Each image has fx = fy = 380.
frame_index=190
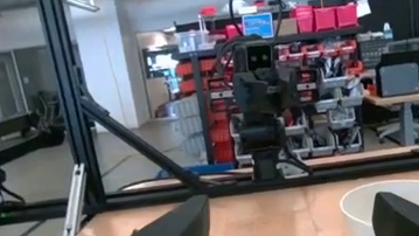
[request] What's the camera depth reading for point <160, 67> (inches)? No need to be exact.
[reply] 207 inches, roughly.
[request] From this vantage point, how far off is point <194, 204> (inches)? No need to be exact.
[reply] It's 4 inches away.
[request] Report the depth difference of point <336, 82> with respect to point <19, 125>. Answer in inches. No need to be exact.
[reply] My estimate is 48 inches.
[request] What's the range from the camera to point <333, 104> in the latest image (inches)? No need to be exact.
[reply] Approximately 83 inches.
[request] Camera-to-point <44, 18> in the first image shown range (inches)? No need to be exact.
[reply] It's 29 inches away.
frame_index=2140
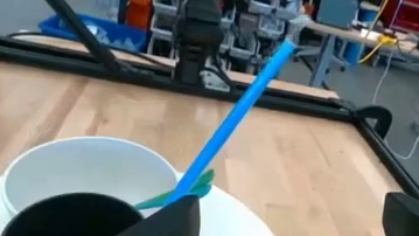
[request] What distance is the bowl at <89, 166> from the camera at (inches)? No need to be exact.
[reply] 16 inches or so.
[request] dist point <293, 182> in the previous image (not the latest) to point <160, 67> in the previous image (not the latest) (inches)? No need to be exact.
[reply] ~184 inches
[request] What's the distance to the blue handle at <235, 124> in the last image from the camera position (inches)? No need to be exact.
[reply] The blue handle at <235, 124> in the last image sits about 7 inches away.
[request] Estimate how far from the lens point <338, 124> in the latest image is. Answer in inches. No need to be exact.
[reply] Depth: 30 inches.
